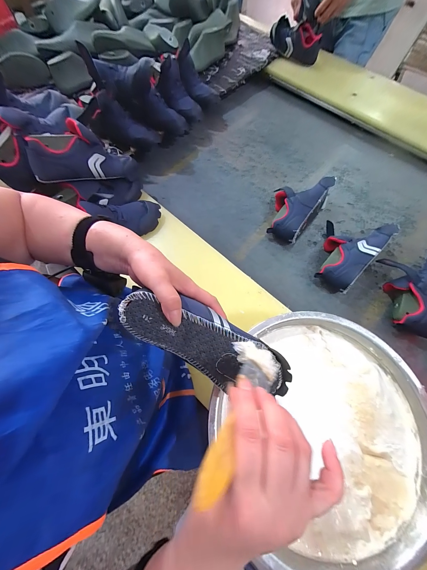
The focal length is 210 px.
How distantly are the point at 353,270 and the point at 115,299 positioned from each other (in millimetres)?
506

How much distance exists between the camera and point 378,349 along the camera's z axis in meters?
0.351

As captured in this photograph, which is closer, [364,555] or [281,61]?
[364,555]

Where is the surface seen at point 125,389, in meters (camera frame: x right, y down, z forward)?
(-0.112, 0.133, 0.261)

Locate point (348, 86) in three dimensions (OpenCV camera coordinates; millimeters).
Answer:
(496, -726, 753)

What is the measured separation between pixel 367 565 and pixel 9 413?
0.447 metres

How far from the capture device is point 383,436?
12.85 inches

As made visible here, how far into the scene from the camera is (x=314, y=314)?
1.210 feet

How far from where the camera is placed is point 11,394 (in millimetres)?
120

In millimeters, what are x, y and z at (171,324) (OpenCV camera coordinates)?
(-50, 48, 245)

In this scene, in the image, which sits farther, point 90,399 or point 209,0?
point 209,0

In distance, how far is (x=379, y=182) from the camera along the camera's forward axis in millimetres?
666

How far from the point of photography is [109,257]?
0.279m

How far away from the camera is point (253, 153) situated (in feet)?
2.303

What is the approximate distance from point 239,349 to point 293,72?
1.099 m

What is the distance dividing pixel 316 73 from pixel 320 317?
38.90 inches

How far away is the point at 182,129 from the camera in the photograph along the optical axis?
2.144 feet

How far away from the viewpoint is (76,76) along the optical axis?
27.46 inches

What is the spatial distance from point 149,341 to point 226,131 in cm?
80.3

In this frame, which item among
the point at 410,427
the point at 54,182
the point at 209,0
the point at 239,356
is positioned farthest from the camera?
the point at 209,0

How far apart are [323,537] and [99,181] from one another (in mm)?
749

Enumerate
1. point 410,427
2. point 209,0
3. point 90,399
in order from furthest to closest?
point 209,0, point 410,427, point 90,399

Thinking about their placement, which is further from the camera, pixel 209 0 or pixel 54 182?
pixel 209 0
